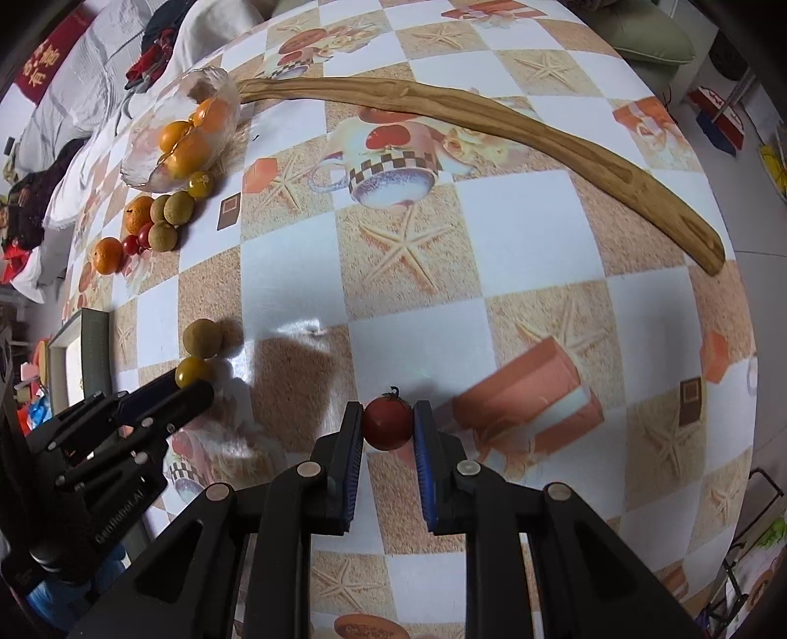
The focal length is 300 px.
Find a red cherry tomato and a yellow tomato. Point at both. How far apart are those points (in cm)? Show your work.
Red cherry tomato: pixel (387, 423), depth ~ 11.2 cm
Yellow tomato: pixel (192, 372), depth ~ 17.6 cm
Difference across the image ~ 13.4 cm
Depth difference = 17.6 - 11.2 = 6.4 cm
Total distance = sqrt(difference across the image**2 + depth difference**2) = sqrt(13.4**2 + 6.4**2) = 14.8 cm
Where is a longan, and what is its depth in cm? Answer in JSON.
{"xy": [201, 336], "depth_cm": 18.0}
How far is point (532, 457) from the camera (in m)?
0.15
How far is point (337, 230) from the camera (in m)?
0.19
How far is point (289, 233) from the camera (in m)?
0.19
